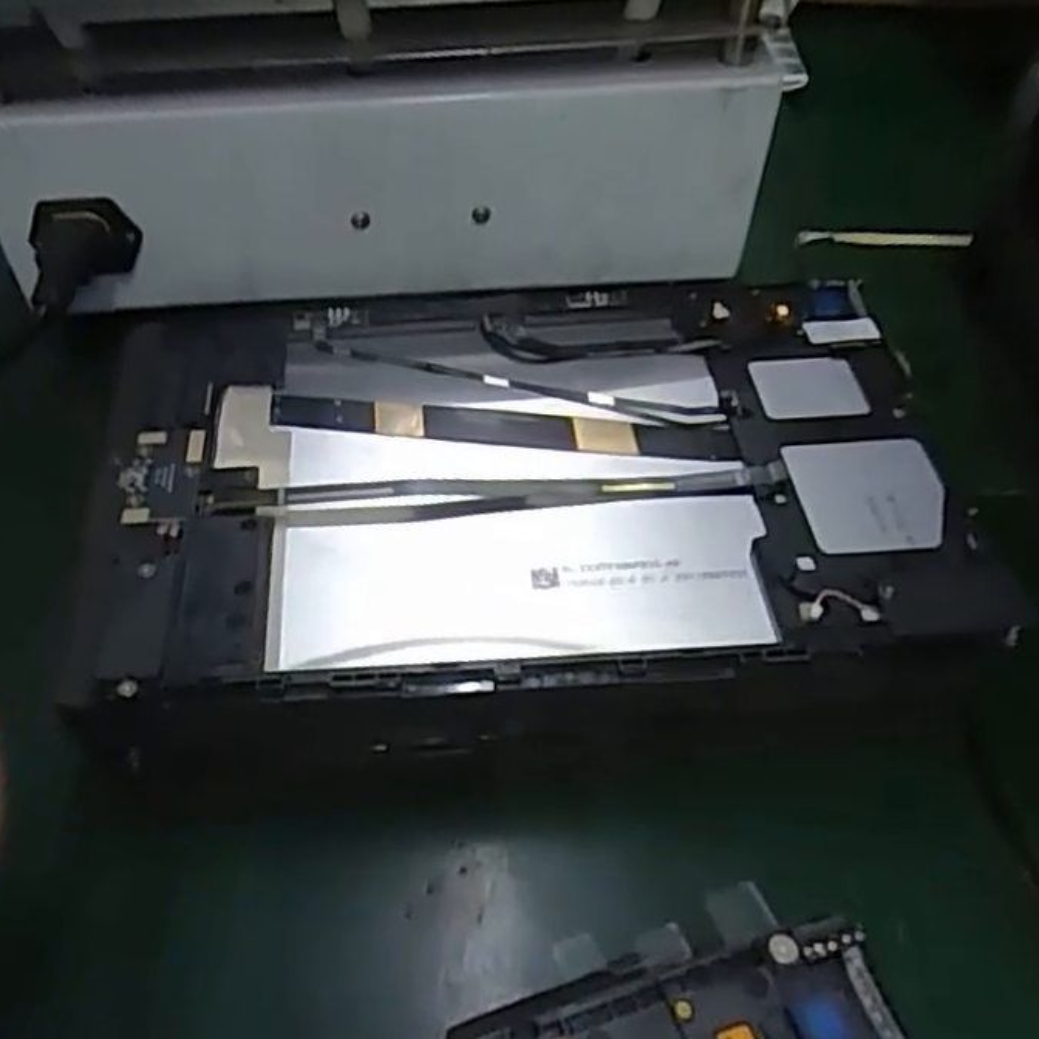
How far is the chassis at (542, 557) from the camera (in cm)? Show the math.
Endpoints: (60, 673), (1031, 612)
Real span: about 29.1 cm
Span in the image = sqrt((1031 - 60)^2 + (673 - 612)^2) = 973 px
Focal length: about 970 px
Depth = focal length * real span / span in the image = 970 * 29.1 / 973 = 29.0 cm
